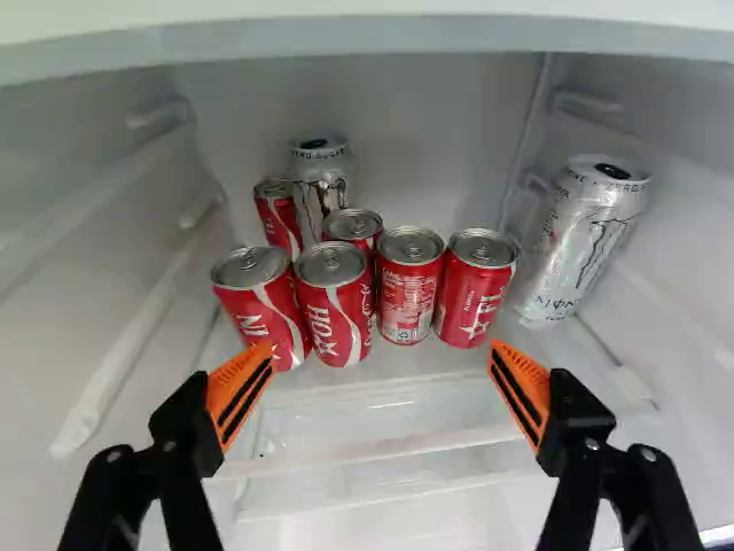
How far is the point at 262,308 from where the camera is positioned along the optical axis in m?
0.20

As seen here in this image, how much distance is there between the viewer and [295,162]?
25.7cm

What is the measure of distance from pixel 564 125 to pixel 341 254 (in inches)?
11.05

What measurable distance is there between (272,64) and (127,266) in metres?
0.23

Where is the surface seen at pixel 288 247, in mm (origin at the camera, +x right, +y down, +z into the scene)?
(-105, -46, 321)

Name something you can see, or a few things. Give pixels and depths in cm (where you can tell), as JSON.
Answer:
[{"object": "shelf", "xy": [379, 434]}, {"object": "silver can", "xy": [582, 239], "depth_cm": 20.7}]

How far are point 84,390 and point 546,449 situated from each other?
237 millimetres

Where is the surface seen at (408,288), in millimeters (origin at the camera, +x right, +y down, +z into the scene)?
(25, 2, 218)

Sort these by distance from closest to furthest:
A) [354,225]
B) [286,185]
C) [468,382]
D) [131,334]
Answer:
[131,334] → [354,225] → [286,185] → [468,382]

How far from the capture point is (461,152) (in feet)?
1.10

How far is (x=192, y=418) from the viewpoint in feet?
0.37

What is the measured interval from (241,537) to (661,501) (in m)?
0.39

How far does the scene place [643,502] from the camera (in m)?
0.09

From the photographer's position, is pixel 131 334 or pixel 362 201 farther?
pixel 362 201

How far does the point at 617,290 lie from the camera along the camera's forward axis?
0.794ft

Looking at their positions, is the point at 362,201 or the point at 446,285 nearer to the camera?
the point at 446,285

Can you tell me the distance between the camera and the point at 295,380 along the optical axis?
424 mm

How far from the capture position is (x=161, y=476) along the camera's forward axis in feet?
0.31
